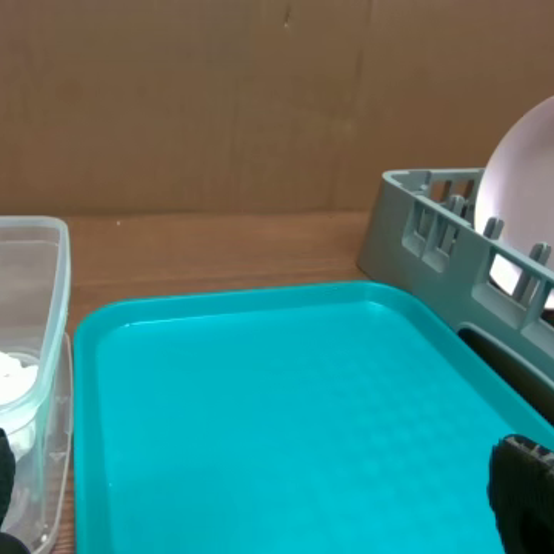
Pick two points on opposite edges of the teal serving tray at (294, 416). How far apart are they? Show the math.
Actual span ≈ 30.8 cm
Edge pixels: (76, 417), (540, 417)
Apparent span = 540 - 76 = 464 px
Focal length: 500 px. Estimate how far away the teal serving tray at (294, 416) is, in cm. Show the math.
Depth = focal length * actual span / apparent span = 500 * 30.8 / 464 = 33.2 cm
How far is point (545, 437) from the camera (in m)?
0.33
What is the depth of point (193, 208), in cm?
62.4
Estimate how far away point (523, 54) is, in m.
0.64
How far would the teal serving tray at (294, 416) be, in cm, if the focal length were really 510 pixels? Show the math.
Depth = focal length * actual span / apparent span = 510 * 30.8 / 464 = 33.9 cm
